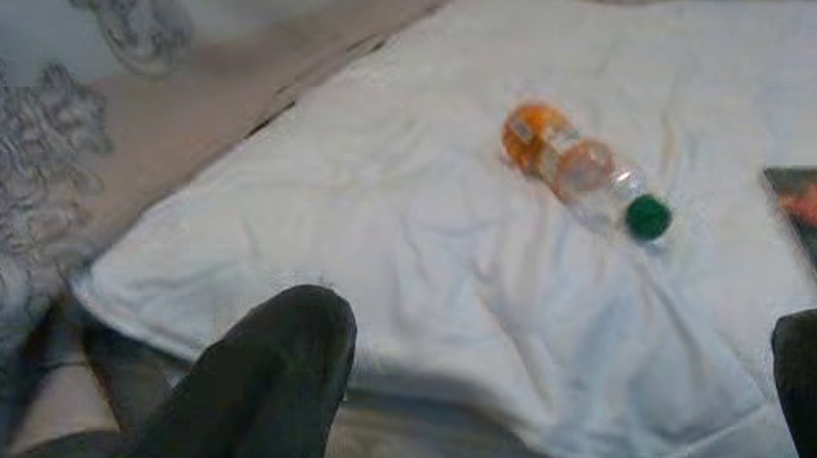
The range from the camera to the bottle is 539 millimetres.
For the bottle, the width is 59 millimetres.
